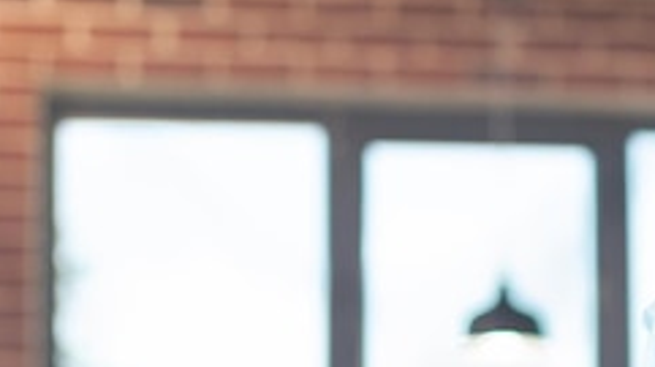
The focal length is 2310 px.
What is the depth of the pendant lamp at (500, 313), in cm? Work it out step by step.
Endpoints: (466, 329), (543, 330)
Real size ≈ 21.3 cm
Apparent size = sqrt((543 - 466)^2 + (330 - 329)^2) = 77 px
Depth = focal length * real size / apparent size = 2310 * 21.3 / 77 = 639.0 cm
